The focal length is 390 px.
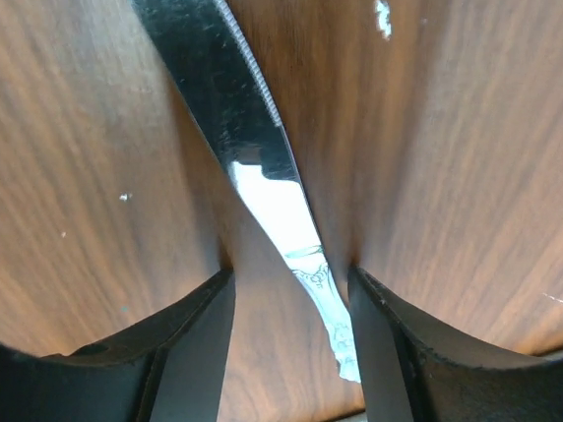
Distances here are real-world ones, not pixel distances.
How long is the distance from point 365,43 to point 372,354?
0.253ft

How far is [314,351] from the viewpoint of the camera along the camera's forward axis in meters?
0.19

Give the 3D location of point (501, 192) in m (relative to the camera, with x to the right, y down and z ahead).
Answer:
(0.070, -0.006, 0.121)

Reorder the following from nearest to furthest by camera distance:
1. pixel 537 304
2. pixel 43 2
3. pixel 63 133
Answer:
1. pixel 43 2
2. pixel 63 133
3. pixel 537 304

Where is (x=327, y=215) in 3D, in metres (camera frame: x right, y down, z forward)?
(0.015, 0.002, 0.128)

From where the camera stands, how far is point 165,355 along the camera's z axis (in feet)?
0.22

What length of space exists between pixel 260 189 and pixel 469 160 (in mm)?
63

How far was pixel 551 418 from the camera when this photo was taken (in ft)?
0.11

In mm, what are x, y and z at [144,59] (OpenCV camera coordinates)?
(-32, -35, 92)

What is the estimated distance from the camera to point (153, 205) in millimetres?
124

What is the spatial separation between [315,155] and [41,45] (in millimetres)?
71

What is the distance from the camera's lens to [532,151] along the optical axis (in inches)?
4.35

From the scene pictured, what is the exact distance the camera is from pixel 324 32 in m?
0.09

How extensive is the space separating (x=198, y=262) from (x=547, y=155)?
119 millimetres

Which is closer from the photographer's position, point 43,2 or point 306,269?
point 43,2

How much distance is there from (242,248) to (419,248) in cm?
6.4

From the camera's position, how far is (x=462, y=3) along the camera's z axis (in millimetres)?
84

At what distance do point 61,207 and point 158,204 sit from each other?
0.03 m

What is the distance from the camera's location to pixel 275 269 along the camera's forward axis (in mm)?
147

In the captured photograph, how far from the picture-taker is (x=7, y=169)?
0.11 m

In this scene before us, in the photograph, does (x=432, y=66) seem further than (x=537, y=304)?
No

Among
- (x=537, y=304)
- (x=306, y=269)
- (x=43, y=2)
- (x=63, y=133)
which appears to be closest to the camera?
(x=43, y=2)

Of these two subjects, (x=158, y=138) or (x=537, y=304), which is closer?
(x=158, y=138)
